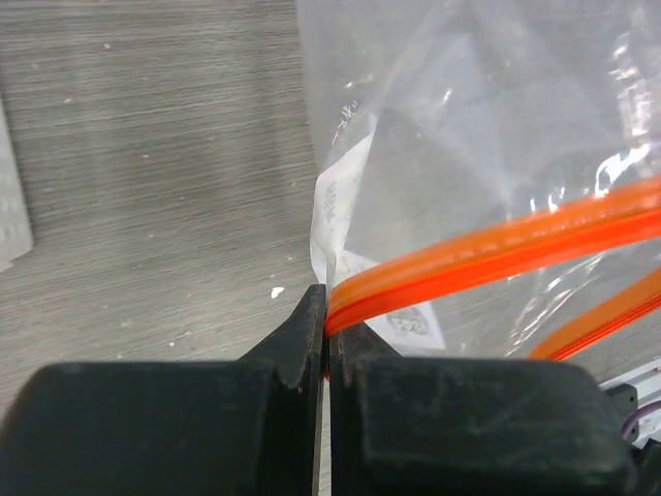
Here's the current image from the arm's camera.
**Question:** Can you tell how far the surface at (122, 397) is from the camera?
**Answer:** Close to 32 mm.

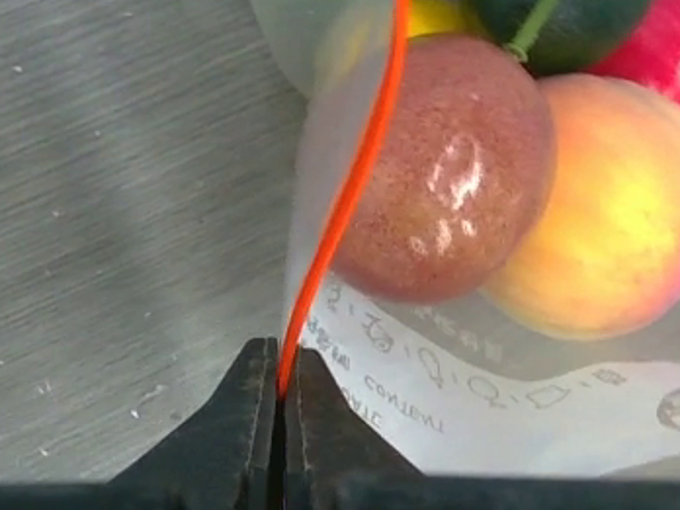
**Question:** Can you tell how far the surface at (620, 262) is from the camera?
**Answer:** Close to 204 mm.

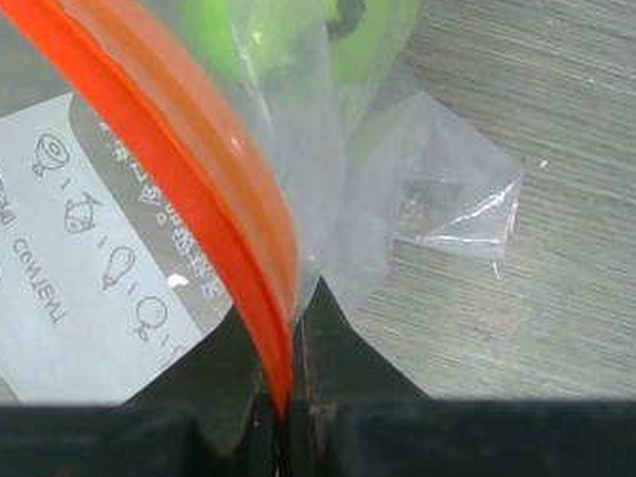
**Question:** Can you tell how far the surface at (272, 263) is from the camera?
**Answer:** Close to 107 mm.

